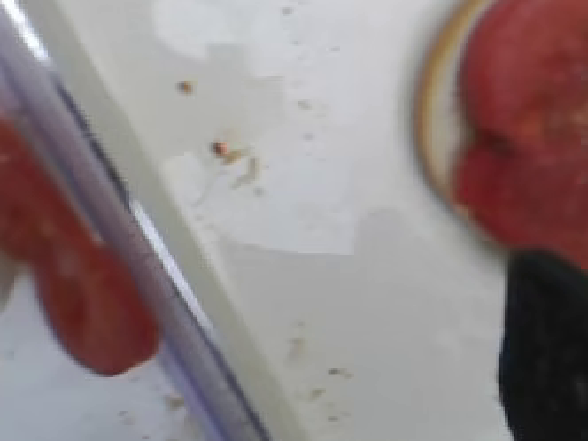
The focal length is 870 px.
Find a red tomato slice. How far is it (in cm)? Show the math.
Position in the image: (96, 314)
Endpoints: (64, 252), (128, 369)
Apparent size = √((128 − 64)² + (369 − 252)²) = 133 px
Physical size ≈ 3.5 cm
Distance from the camera = focal length × physical size / apparent size = 870 × 3.5 / 133 = 22.9 cm
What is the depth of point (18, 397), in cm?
26.0
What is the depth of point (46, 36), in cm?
24.2
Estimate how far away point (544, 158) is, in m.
0.24
